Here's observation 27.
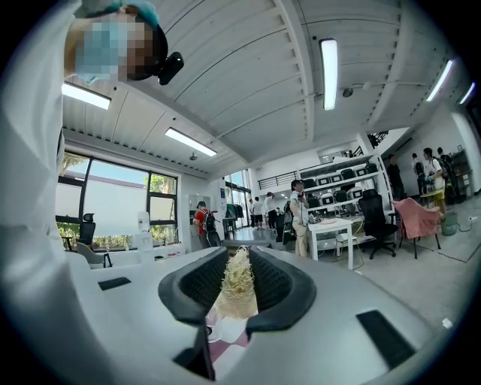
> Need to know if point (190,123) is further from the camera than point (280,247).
No
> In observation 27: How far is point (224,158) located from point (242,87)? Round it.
2.3 m
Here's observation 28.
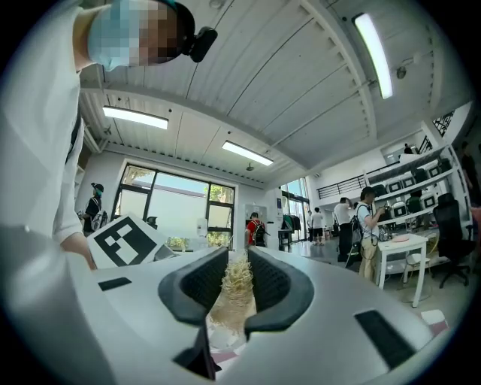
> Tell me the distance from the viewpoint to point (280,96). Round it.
1.4 m
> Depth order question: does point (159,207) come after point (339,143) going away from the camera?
Yes
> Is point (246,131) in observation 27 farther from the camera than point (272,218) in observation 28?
No
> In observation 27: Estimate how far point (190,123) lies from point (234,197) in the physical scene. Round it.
3.7 m
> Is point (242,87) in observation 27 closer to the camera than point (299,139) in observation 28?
Yes
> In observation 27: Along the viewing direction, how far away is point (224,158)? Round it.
3.5 m
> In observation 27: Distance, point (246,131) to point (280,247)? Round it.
3.0 m
